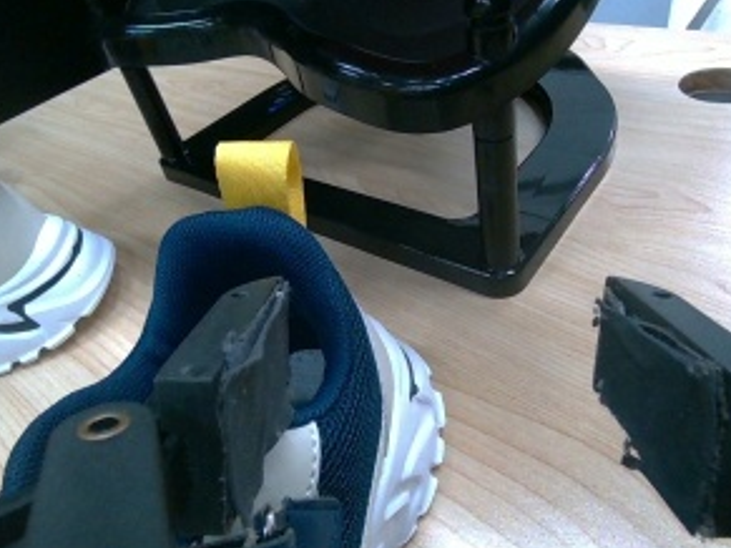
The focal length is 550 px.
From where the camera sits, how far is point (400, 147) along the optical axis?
35.5 centimetres

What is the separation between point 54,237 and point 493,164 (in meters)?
0.21

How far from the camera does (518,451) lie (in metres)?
0.19

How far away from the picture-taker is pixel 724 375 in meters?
0.07

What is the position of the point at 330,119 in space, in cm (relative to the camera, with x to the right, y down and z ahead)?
(-2.5, -11.3, 40.2)

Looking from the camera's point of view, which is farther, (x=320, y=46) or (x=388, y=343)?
(x=320, y=46)

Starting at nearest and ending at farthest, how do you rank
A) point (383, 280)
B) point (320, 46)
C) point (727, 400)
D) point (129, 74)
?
point (727, 400), point (320, 46), point (383, 280), point (129, 74)

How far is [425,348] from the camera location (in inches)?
9.09

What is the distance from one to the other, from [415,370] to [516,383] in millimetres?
45

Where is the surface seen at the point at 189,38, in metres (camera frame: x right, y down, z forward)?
(-0.083, -0.112, 0.266)

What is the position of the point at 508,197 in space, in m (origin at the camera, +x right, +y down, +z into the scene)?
(0.057, -0.031, 0.216)

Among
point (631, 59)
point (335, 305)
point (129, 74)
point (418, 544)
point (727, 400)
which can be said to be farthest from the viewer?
point (631, 59)

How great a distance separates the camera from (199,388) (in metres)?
0.07

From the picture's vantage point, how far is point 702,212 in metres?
0.26

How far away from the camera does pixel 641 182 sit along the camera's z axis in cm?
28.2

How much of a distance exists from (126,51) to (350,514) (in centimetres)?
26.1

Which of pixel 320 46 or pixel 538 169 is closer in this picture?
pixel 320 46

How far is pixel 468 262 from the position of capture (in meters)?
0.25

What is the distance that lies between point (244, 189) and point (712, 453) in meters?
0.12

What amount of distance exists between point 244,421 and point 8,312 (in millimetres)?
233

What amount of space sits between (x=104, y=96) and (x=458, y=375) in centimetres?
46.6

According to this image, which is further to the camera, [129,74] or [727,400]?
[129,74]

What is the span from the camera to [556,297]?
23.7 cm
